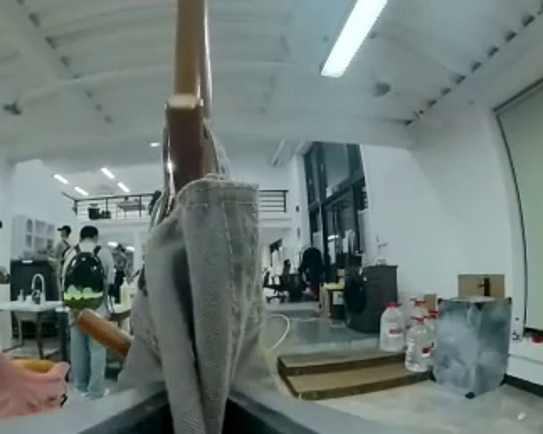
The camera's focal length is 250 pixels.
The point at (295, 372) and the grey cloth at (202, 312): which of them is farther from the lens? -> the point at (295, 372)
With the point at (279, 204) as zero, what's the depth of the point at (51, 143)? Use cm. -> roughly -663cm
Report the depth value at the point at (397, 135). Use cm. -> roughly 378cm
